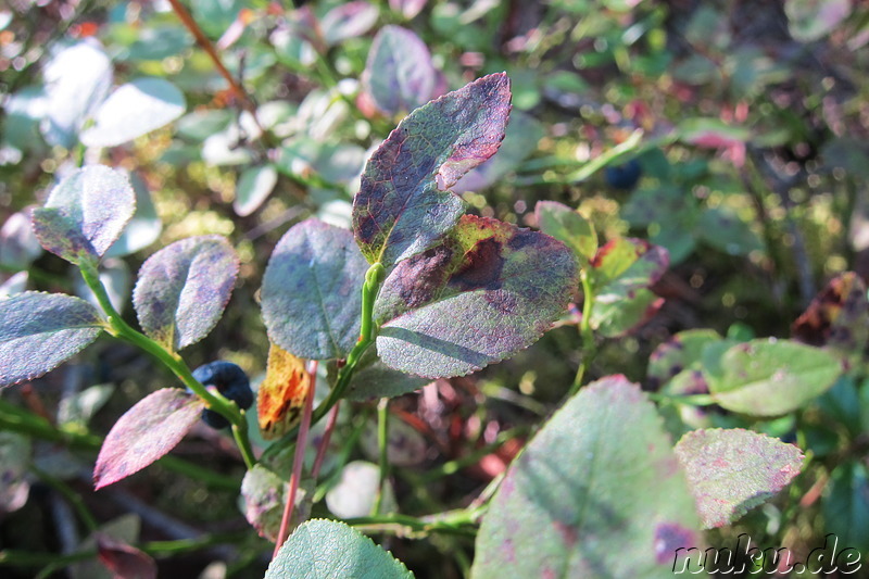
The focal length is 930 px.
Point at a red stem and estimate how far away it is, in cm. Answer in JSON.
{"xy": [298, 460], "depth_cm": 10.2}
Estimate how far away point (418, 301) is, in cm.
9.2
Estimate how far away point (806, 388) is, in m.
0.12
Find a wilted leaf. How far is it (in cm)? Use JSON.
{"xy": [473, 296], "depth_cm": 9.2}
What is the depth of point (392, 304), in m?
0.09
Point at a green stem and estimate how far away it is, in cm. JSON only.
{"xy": [169, 363], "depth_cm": 9.8}
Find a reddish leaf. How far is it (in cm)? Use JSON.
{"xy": [427, 171], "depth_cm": 8.8}
